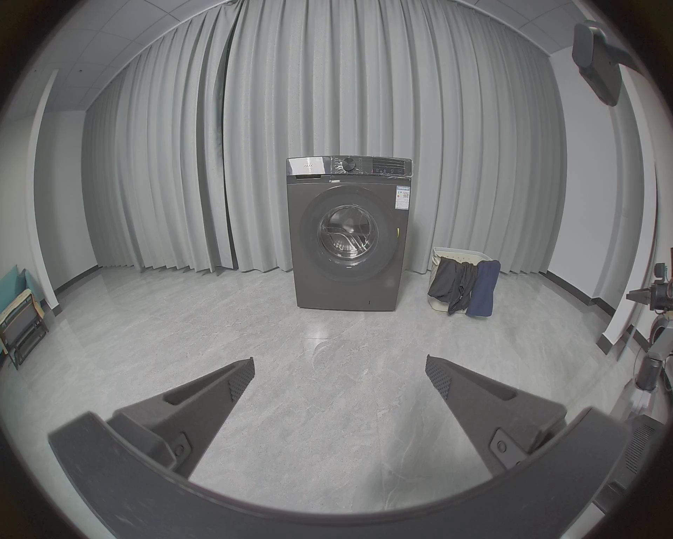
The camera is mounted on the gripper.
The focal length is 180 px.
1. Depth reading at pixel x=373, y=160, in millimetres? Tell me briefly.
The picture puts pixel x=373, y=160 at a depth of 737 millimeters.
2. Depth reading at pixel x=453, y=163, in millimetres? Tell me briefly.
The picture puts pixel x=453, y=163 at a depth of 1148 millimeters.
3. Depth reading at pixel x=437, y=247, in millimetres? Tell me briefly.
The picture puts pixel x=437, y=247 at a depth of 1125 millimeters.
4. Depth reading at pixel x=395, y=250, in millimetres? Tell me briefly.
The picture puts pixel x=395, y=250 at a depth of 896 millimeters.
